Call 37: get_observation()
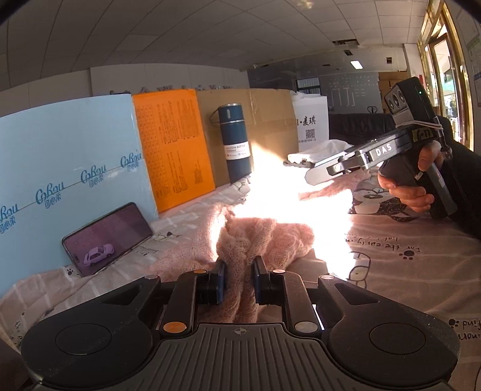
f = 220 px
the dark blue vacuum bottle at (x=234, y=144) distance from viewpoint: 0.554 m.
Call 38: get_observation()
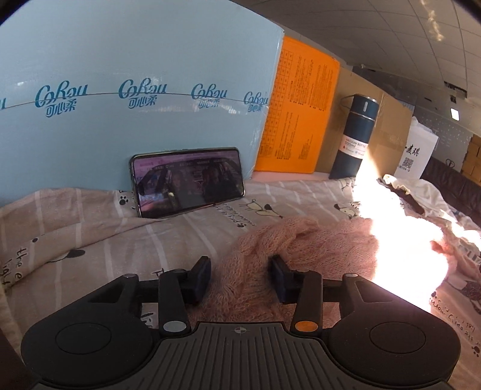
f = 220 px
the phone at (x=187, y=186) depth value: 0.263 m.
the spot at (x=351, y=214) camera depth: 0.306 m.
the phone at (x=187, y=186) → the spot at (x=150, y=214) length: 0.057 m.
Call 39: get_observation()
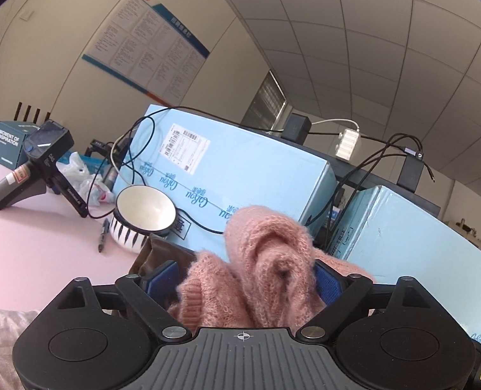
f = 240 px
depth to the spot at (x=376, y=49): 1.702 m.
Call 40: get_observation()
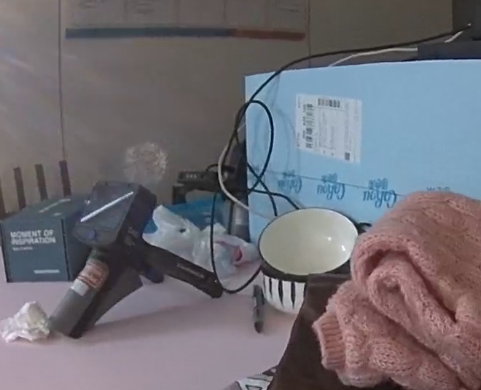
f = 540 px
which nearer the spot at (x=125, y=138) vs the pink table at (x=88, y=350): The pink table at (x=88, y=350).
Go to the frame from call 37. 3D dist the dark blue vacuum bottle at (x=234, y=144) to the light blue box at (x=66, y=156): 0.395 m.
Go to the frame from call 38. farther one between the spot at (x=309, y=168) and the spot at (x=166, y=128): The spot at (x=309, y=168).
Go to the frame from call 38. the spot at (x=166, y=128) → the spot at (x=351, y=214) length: 0.278 m.
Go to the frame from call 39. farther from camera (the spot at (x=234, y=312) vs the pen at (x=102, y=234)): The pen at (x=102, y=234).
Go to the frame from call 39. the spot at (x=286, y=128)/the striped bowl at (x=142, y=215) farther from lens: The spot at (x=286, y=128).
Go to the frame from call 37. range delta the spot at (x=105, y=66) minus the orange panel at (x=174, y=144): 2.413 m.
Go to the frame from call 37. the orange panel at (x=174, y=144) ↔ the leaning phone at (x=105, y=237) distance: 0.284 m.
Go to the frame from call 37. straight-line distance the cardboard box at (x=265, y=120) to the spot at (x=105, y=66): 4.068 m.
